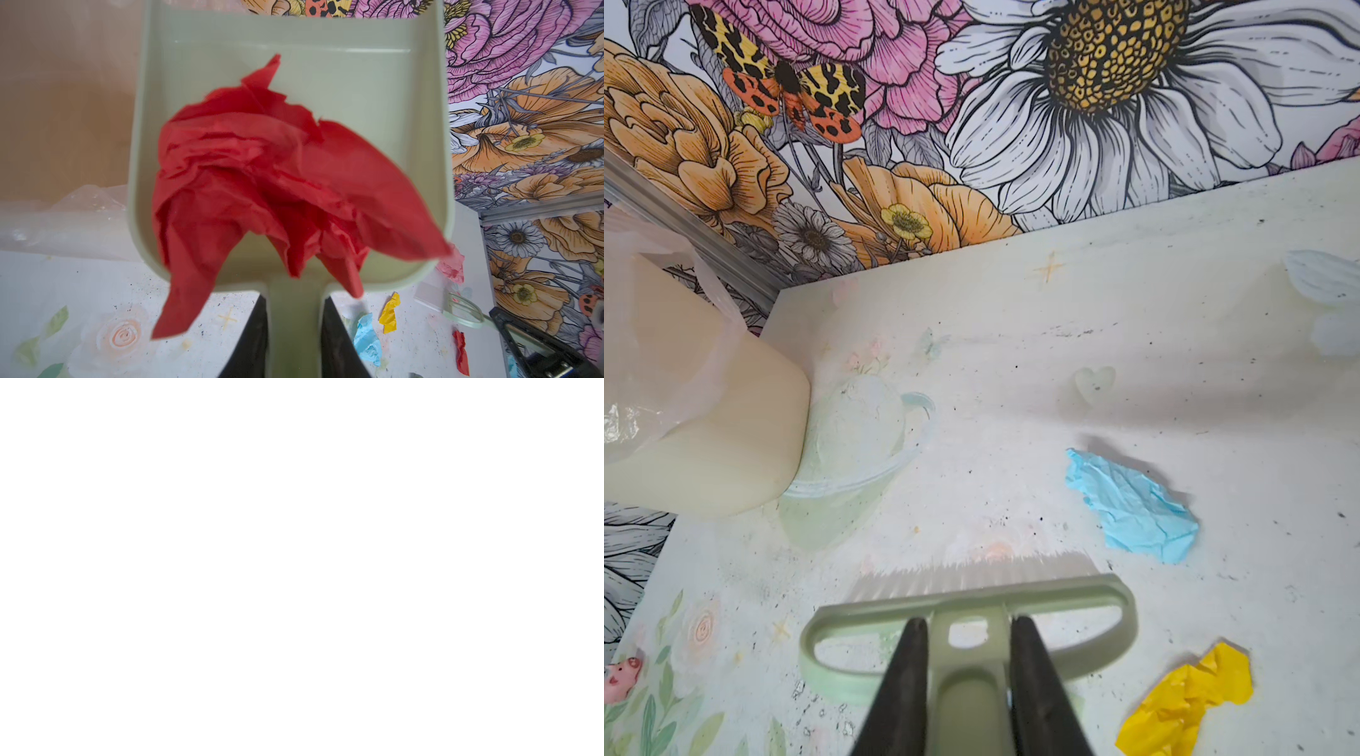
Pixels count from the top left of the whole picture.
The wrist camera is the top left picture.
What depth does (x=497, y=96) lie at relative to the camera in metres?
0.41

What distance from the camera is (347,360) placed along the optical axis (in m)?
0.06

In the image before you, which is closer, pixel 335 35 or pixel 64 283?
pixel 335 35

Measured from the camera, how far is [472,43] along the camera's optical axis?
345mm

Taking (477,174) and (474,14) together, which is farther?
(477,174)

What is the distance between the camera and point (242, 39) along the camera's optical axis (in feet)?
0.34

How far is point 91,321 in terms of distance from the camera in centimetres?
28.6

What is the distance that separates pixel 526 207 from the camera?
2.331 ft

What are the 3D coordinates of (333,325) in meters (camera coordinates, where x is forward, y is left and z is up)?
(0.073, -0.013, -0.046)

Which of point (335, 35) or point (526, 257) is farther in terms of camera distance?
point (526, 257)

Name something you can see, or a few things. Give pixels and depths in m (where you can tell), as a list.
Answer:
- pale green dustpan (360, 98): 0.105 m
- red paper scrap (261, 183)

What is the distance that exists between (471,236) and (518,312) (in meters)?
0.25

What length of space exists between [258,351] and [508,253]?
1.02m

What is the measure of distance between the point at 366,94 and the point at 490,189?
0.83 metres

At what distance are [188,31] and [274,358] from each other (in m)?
0.13

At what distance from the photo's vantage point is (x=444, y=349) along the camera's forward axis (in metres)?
0.52

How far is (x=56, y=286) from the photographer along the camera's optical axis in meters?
0.28

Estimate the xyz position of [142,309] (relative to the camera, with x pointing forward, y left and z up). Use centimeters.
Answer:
(31.1, 22.3, -17.4)
